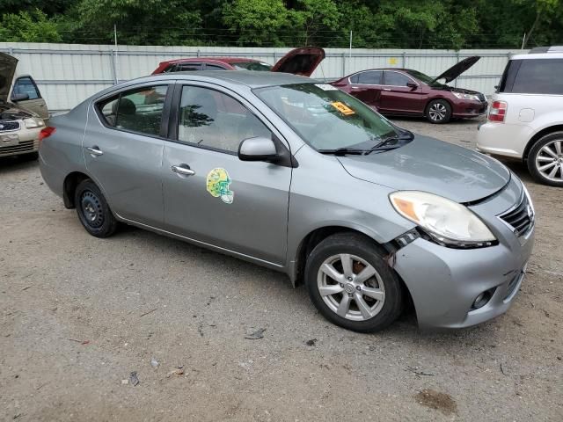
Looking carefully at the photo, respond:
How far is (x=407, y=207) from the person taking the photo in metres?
2.97

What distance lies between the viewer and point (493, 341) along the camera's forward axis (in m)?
3.20

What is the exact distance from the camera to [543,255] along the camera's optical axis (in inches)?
175

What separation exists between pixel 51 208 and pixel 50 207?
85 millimetres

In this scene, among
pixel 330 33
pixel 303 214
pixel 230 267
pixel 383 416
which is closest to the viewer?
pixel 383 416

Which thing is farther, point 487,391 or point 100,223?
point 100,223

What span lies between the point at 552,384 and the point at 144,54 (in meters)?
15.4

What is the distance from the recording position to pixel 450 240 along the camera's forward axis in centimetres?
286

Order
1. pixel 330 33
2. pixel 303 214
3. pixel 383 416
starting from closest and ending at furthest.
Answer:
pixel 383 416 → pixel 303 214 → pixel 330 33

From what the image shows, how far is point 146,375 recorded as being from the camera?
293 centimetres

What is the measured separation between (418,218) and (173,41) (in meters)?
18.4

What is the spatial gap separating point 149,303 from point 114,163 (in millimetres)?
1383

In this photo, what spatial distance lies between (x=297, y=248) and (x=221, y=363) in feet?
2.97

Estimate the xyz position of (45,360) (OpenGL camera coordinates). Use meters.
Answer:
(-1.46, -0.92, -3.08)

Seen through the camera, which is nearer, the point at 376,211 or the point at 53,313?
the point at 376,211

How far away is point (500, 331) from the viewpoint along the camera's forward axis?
3.31 meters

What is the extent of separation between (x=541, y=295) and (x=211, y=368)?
2.51 meters

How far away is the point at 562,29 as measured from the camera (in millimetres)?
27344

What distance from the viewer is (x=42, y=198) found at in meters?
6.50

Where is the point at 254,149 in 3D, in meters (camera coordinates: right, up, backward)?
(-0.18, 0.41, -3.32)

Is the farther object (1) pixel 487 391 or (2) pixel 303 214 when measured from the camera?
(2) pixel 303 214

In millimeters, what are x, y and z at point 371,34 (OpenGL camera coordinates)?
(4286, 8384, -23734)

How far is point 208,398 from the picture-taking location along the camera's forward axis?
2.73 metres
